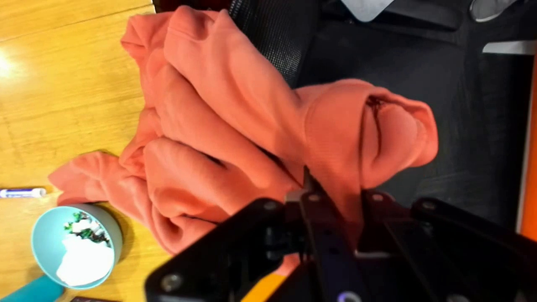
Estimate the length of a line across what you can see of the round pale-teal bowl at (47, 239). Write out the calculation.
True span: about 18.2 cm
Edge pixels: (32, 252), (122, 242)
Span in the image = sqrt((122 - 32)^2 + (252 - 242)^2) = 91 px
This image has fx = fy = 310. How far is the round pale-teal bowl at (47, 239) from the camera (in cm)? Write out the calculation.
Depth = focal length * true span / span in the image = 310 * 18.2 / 91 = 62.0 cm
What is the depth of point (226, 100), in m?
0.176
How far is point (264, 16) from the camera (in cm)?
54.9
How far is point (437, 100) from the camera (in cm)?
80.3
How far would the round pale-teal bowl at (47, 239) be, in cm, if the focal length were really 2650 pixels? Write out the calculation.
Depth = focal length * true span / span in the image = 2650 * 18.2 / 91 = 530.0 cm
